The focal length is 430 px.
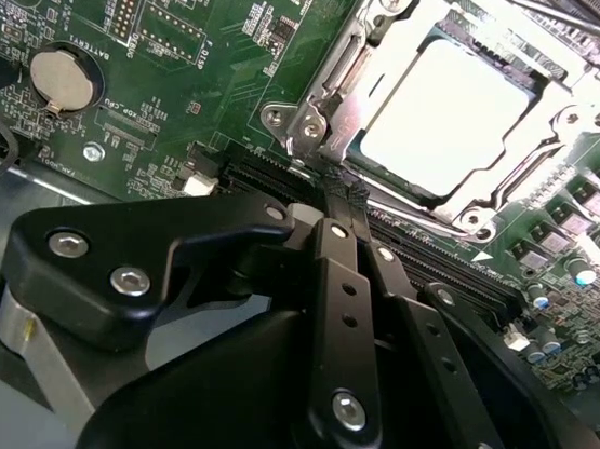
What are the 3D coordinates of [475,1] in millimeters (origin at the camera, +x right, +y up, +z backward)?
(50, 63, -121)

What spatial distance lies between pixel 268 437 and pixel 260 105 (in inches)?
4.36

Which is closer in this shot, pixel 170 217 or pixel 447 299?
pixel 170 217

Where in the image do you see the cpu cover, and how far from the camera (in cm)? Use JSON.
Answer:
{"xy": [332, 87], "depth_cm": 13.4}

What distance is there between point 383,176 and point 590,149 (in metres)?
0.07

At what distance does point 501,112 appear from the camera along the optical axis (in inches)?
5.29

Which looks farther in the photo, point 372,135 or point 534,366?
point 534,366

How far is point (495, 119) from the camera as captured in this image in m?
0.14

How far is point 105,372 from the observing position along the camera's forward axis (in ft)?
0.22

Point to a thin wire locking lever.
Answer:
(412, 219)

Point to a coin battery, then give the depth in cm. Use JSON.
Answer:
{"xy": [63, 79], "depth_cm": 13.8}

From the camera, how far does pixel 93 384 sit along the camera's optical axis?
0.209 feet

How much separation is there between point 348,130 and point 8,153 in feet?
0.40

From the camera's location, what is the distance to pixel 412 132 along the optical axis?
0.14 m

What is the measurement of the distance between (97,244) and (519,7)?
0.13 meters

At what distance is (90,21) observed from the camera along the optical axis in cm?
13.4

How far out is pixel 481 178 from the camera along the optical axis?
14.9 cm

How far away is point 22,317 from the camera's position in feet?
0.23

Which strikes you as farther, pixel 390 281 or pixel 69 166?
pixel 69 166

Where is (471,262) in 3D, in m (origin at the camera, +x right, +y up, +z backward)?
(0.072, -0.016, -0.179)
